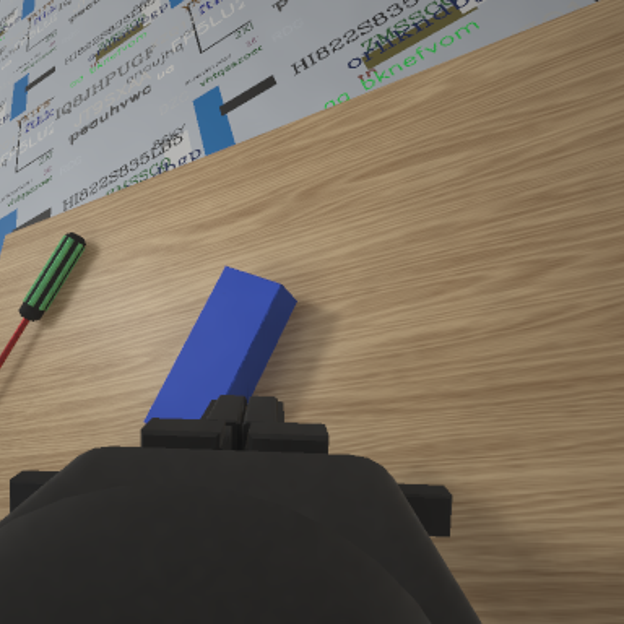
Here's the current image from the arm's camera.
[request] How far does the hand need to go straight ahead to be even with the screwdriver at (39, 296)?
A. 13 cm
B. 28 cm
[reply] A
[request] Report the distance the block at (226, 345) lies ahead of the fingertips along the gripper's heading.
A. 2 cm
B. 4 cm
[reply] B
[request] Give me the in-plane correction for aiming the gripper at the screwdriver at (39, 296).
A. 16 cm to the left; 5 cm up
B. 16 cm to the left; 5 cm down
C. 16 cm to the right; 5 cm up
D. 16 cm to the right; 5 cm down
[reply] A
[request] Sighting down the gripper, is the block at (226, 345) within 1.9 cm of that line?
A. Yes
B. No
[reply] B
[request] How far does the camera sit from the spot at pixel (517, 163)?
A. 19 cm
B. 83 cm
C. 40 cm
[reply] A
